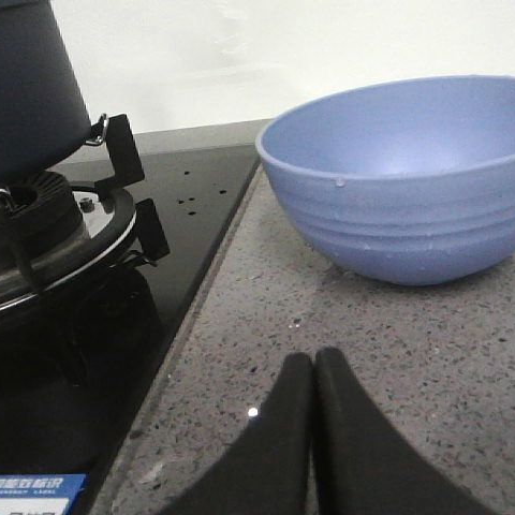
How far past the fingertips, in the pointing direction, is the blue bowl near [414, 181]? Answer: 8.2 cm
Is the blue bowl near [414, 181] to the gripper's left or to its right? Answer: right
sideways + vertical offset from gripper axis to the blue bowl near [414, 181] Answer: 3.5 cm to the right, 2.7 cm up
